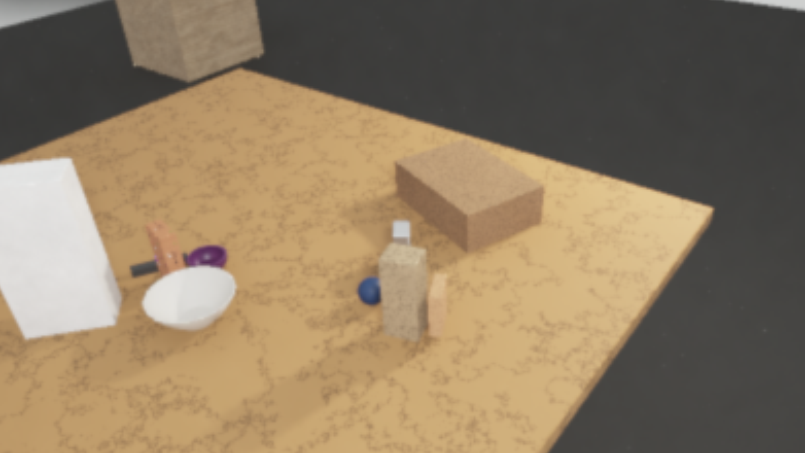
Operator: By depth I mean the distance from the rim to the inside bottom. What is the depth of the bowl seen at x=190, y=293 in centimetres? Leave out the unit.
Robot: 4.2
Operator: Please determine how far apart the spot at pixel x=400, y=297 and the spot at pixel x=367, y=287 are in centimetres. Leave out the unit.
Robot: 8.8
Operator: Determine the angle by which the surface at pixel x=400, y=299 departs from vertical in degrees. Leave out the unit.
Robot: 0
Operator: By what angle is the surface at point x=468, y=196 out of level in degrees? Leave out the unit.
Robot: 0
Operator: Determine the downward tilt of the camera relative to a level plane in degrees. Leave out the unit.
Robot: 33
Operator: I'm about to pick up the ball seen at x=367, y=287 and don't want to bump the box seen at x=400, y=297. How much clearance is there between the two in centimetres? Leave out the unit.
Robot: 2.5
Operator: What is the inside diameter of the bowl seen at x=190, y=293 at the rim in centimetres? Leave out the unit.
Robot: 11.4
